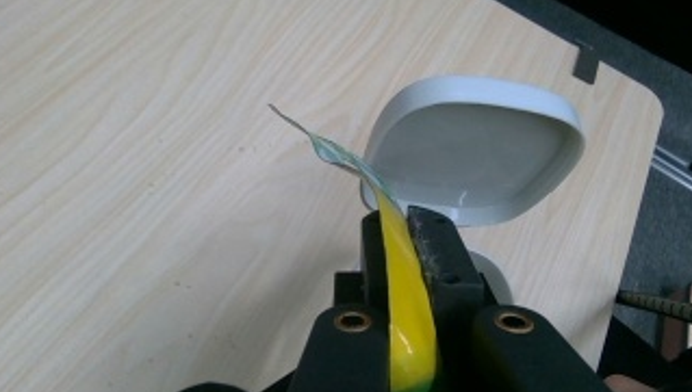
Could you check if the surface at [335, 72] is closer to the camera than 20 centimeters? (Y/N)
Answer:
N.
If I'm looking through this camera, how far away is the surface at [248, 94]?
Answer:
About 35.0 centimeters.
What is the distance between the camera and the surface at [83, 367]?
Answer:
About 24.8 centimeters.
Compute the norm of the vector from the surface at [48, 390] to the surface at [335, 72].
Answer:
About 27.9 centimeters.
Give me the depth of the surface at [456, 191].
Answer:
About 19.8 centimeters.
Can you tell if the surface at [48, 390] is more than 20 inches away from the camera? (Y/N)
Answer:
N.
